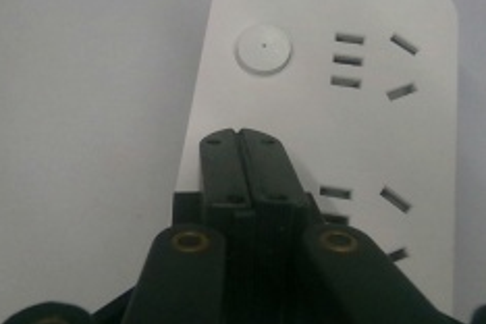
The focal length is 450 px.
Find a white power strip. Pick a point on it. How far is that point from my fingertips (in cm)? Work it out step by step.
Where the fingertips would meet: pixel (224, 167), depth ≈ 11.2 cm
White power strip: pixel (327, 71), depth ≈ 11.9 cm
Forward = object depth − fingertip depth = 11.9 − 11.2 = 0.7 cm
Right of the fingertips ≈ 2.8 cm
Down from the fingertips ≈ -2.5 cm
Distance = √(forward² + right² + down²) = √(0.7² + 2.8² + (-2.5)²) = 3.8 cm
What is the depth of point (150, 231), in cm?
14.2
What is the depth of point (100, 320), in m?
0.062
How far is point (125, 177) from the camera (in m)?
0.148
